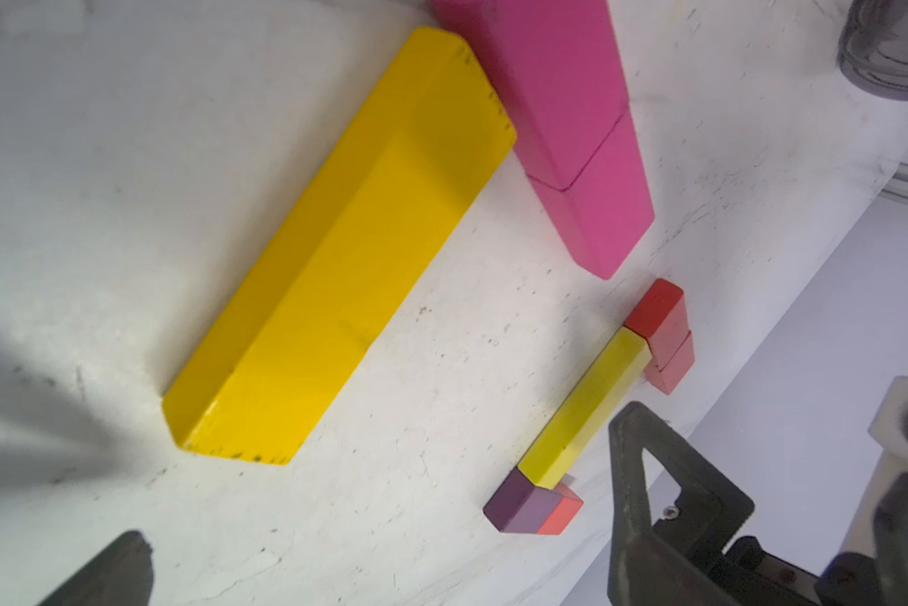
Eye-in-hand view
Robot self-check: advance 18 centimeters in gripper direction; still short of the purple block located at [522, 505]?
no
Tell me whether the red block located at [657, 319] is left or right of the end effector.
right
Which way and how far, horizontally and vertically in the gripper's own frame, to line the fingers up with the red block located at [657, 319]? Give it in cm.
right: 13.3 centimeters, then down: 3.0 centimeters
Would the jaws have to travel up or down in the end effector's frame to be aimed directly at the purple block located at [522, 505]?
down
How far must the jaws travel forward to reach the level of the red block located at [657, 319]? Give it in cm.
14.3 centimeters
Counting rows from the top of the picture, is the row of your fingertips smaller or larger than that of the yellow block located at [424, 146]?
larger
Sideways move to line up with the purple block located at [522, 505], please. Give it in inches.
right: 2.6 inches
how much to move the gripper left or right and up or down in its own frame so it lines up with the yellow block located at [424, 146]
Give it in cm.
right: 0.6 centimeters, then up: 7.0 centimeters
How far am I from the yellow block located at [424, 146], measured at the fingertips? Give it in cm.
7.7 centimeters
